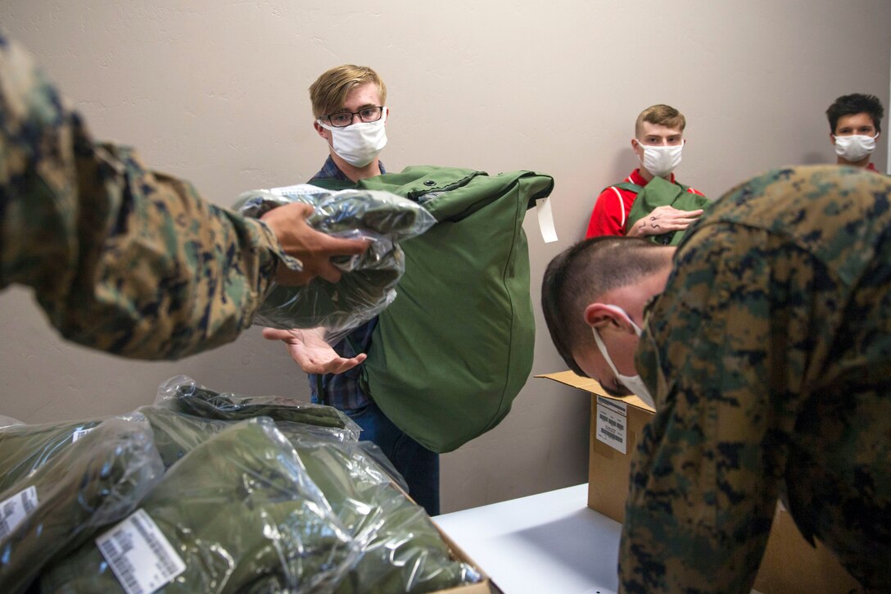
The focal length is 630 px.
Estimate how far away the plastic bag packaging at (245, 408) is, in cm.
94.5
